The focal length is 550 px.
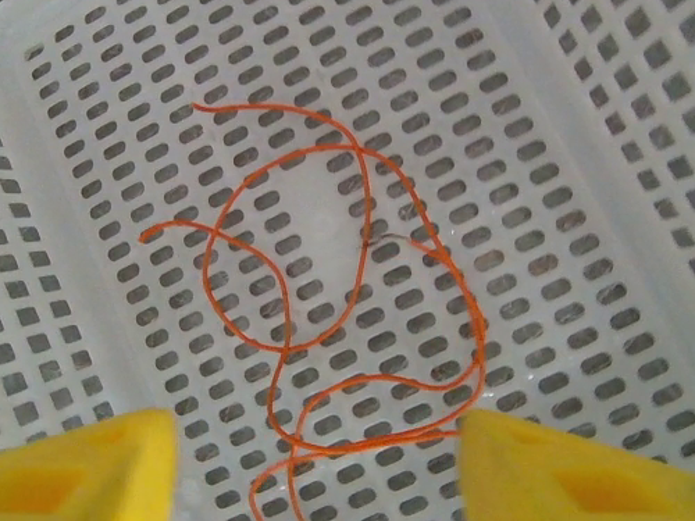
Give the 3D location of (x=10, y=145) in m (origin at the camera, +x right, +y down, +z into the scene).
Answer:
(-0.134, -0.046, 0.205)

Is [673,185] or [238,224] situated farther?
[238,224]

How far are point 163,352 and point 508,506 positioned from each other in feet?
0.535

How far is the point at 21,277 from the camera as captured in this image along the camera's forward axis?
186 millimetres

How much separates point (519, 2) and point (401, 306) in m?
0.115

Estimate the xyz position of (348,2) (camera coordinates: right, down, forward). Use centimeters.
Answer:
(0.0, -9.9, 20.3)

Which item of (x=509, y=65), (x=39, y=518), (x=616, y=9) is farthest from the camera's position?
(x=509, y=65)

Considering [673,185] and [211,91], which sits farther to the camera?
[211,91]

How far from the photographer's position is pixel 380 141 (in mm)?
202

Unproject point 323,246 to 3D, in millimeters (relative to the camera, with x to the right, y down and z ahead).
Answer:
(-9, -5, 204)

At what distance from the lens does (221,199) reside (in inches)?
8.18

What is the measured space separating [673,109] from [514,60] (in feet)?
0.191

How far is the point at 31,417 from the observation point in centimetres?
16.9

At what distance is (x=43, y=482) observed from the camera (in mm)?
71

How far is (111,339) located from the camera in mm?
208

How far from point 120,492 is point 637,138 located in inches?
6.78

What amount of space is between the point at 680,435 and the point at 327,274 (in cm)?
13.1

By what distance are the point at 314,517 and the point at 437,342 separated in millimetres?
79

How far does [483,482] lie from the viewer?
0.280 feet

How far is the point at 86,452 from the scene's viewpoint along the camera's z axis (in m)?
0.074

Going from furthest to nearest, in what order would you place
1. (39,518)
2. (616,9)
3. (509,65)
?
(509,65), (616,9), (39,518)

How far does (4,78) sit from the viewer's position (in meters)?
0.212
